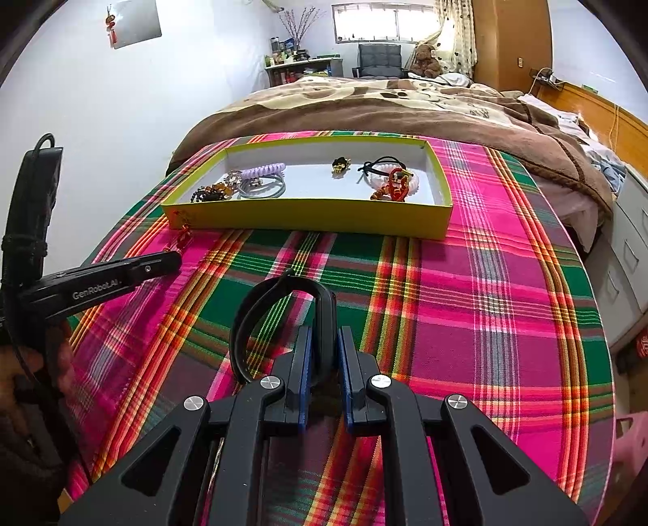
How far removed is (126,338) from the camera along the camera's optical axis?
15.2 centimetres

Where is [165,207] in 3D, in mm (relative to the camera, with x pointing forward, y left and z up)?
(220, 167, 68)

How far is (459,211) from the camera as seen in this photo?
207 millimetres

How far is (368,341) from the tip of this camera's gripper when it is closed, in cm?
2.7

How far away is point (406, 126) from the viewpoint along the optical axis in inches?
23.50

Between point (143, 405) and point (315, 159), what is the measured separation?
0.315 meters

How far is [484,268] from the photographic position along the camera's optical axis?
0.159 metres

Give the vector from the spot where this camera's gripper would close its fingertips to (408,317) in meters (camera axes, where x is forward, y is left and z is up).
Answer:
(0.015, -0.051, 0.009)

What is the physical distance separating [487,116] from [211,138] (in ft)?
3.532

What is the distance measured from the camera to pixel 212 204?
0.664 feet

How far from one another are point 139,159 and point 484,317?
66.44 inches

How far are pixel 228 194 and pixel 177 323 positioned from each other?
0.162 m

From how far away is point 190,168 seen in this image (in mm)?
364

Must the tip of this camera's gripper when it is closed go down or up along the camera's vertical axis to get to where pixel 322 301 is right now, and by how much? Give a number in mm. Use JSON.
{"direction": "up", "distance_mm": 22}

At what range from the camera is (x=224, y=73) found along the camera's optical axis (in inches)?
58.29

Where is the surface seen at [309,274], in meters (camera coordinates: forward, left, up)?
(0.177, 0.009, -0.002)

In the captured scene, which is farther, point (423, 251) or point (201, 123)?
point (201, 123)

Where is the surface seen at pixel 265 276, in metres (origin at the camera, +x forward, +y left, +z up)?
(0.180, 0.041, -0.003)

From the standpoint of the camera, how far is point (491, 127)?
56.4cm

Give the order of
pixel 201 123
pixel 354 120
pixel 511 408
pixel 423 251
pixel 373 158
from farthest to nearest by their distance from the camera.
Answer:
pixel 201 123, pixel 354 120, pixel 373 158, pixel 423 251, pixel 511 408

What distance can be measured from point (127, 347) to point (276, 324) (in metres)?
0.128

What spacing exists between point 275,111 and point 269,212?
75.0cm

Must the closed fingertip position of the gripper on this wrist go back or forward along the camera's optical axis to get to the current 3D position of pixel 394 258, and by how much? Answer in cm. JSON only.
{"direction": "forward", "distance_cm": 4.7}

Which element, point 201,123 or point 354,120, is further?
point 201,123

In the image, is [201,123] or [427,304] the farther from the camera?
[201,123]

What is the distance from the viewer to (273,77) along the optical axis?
2074mm

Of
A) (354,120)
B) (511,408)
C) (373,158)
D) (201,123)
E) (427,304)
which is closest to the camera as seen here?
(511,408)
